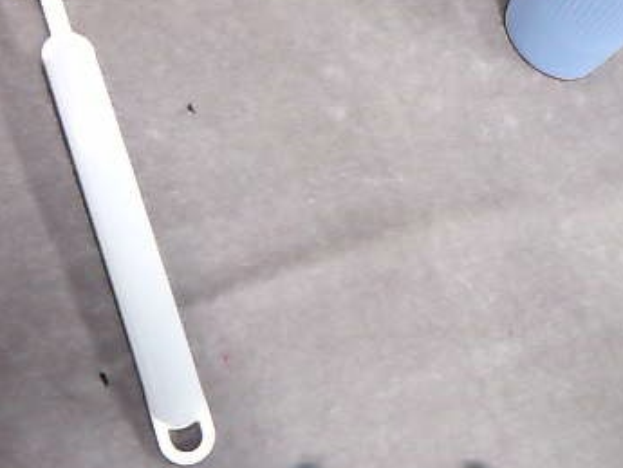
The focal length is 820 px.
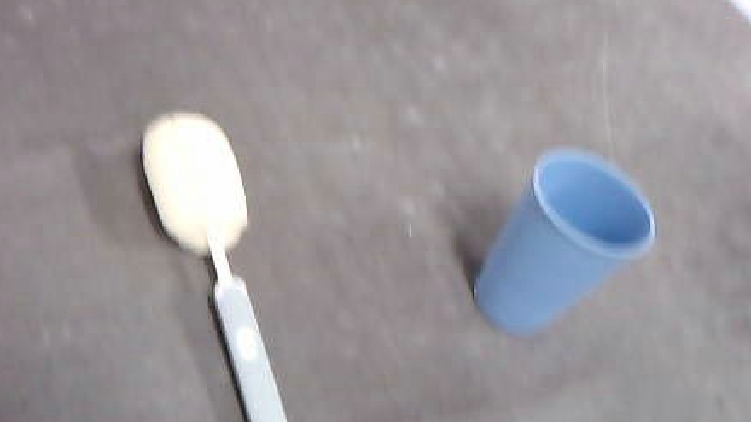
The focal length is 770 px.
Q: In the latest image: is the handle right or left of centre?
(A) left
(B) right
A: (A) left
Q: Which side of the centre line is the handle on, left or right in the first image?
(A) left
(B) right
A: (A) left
